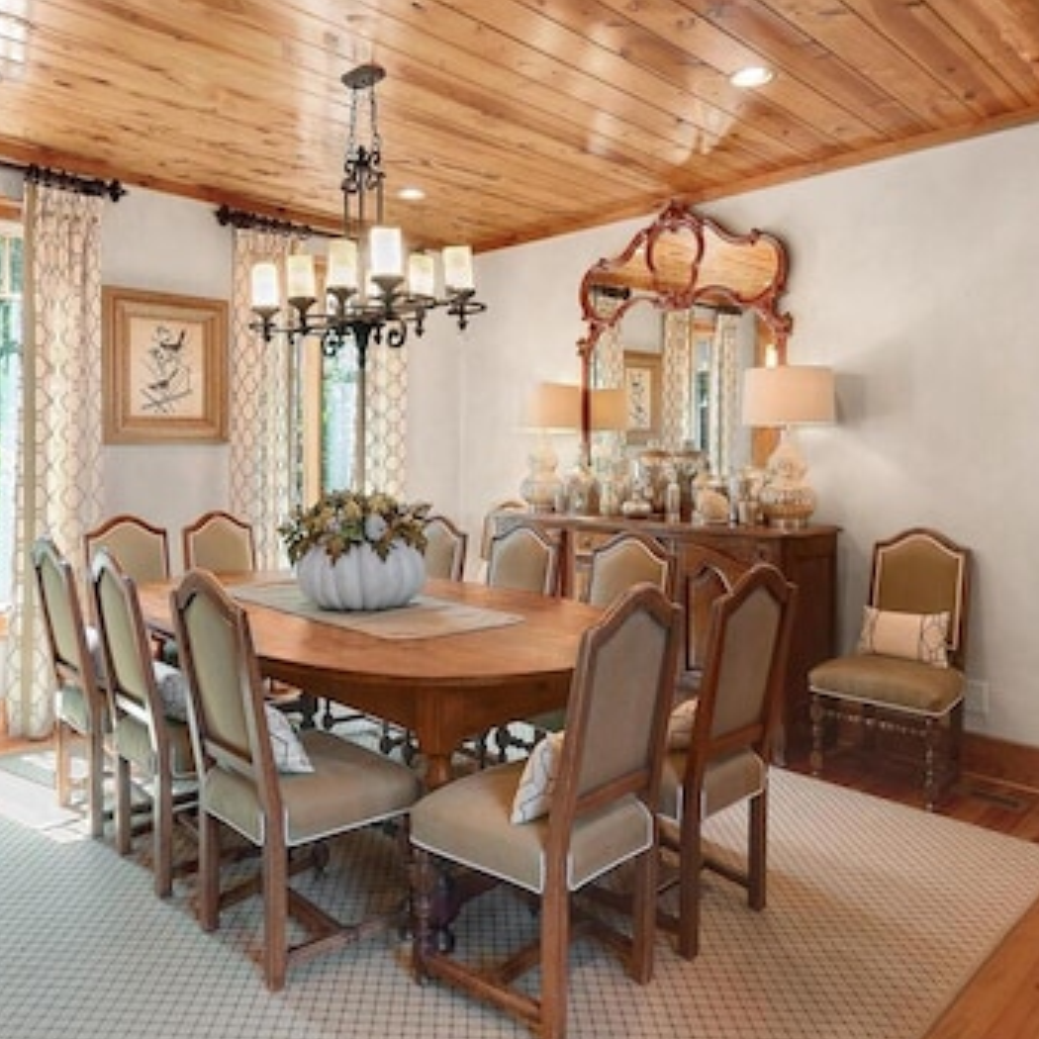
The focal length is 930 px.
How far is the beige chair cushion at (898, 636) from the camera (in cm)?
367.4
